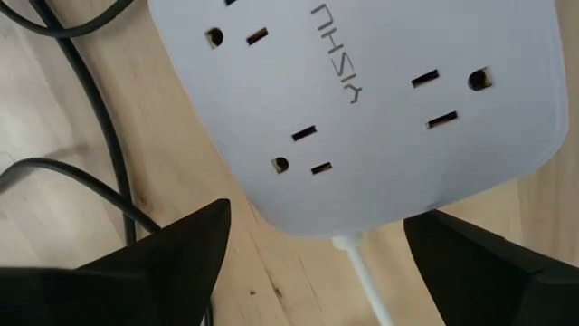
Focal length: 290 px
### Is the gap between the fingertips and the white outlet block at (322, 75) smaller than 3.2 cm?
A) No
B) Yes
A) No

